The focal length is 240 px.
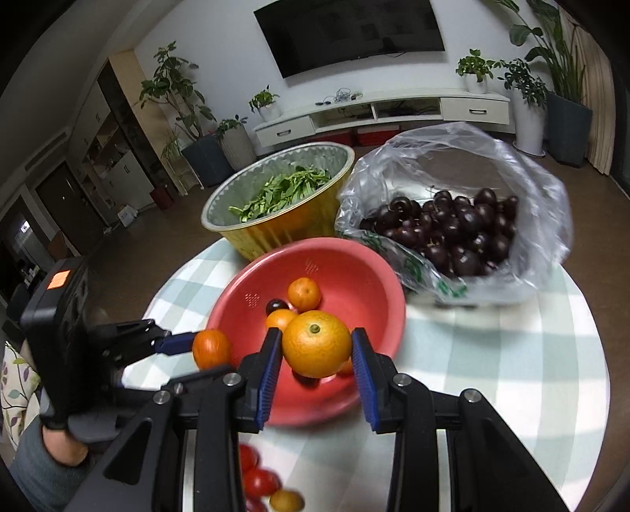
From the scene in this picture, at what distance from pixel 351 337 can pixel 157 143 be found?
10.091 feet

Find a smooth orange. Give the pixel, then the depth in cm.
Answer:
(316, 344), 10.0 cm

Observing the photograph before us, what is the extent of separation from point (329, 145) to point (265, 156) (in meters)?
2.037

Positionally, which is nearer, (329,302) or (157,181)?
(329,302)

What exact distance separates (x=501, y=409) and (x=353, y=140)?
1.881 meters

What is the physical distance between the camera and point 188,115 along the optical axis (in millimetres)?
1701

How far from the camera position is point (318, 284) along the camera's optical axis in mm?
284

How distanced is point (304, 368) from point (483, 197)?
0.925ft

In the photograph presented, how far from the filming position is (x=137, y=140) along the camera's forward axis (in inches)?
80.04

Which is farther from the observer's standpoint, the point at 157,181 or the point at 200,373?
the point at 157,181

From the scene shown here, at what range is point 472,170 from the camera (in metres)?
0.224

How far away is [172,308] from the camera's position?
365 mm

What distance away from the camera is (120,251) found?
226.6 cm

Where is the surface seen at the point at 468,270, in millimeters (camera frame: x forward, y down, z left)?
(200, -3, -148)

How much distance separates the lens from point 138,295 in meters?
1.413

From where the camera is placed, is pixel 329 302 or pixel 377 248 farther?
pixel 329 302

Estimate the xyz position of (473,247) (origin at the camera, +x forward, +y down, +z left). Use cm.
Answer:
(21.6, -2.8, -16.6)

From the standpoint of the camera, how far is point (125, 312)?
1.340 metres
